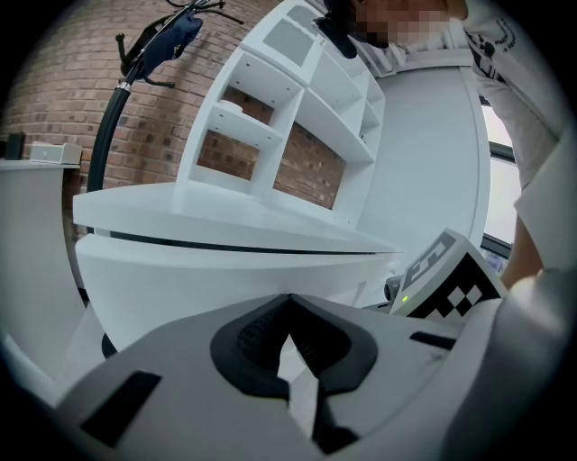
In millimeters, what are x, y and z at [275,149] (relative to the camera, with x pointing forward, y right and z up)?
(472, -48, 295)

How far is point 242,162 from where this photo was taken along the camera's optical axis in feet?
2.184

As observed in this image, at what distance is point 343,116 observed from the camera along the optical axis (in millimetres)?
712

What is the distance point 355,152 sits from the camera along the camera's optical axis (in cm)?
81.6

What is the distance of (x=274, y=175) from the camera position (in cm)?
46.5

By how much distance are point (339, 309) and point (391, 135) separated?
1569mm

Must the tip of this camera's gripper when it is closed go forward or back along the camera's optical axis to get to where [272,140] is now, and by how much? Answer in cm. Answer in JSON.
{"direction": "forward", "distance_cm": 36.7}

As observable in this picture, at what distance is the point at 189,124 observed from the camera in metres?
0.463

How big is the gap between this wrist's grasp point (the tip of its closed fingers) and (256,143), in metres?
0.624

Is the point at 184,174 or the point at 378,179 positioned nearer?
the point at 184,174

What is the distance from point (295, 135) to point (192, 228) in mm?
926

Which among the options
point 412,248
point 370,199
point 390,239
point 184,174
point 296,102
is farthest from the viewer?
point 370,199

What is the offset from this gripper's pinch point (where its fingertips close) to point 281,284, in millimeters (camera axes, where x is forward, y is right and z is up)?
(1, -13, 6)

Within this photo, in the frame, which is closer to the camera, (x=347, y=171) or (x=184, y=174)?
(x=184, y=174)

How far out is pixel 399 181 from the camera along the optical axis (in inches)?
36.18

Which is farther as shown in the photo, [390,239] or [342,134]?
[390,239]

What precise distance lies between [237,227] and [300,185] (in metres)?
0.901

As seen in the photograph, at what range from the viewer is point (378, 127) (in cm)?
78.9

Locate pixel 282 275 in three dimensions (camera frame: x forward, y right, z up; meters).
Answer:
(0.110, -0.005, -0.039)

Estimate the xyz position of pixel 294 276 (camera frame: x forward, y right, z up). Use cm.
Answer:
(11.6, 0.5, -4.3)

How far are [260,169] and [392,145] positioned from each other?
1237 millimetres

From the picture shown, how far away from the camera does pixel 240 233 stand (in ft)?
0.284

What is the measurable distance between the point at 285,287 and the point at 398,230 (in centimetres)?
119.0

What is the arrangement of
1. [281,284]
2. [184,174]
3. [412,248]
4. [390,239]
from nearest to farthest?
1. [281,284]
2. [184,174]
3. [412,248]
4. [390,239]

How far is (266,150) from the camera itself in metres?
0.540

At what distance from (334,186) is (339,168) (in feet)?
0.537

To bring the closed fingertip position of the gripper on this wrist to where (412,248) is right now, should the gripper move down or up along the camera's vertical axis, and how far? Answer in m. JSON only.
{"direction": "down", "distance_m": 0.096}
